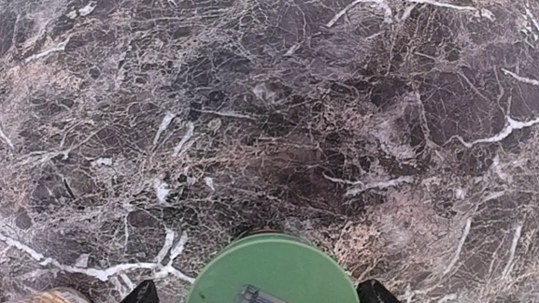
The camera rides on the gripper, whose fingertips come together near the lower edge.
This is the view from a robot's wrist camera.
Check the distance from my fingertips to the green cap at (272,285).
Something like 1.3cm.

